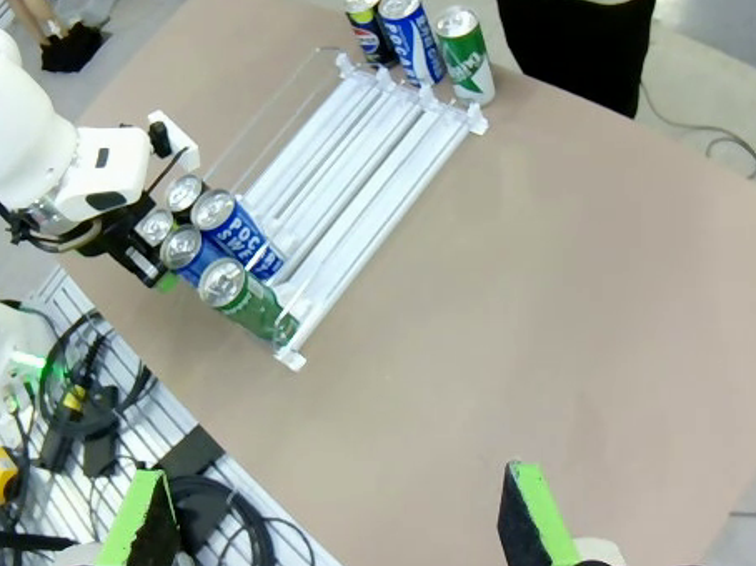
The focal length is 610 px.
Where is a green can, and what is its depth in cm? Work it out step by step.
Location: (228, 290)
Edges: (234, 320), (264, 284)
Size in the image = √((264 − 234)² + (320 − 284)²) = 47 px
Real size ≈ 4.7 cm
Depth = focal length × real size / size in the image = 610 × 4.7 / 47 = 61.0 cm
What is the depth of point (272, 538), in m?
0.76
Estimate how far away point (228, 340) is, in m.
0.73
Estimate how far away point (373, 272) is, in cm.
69.8
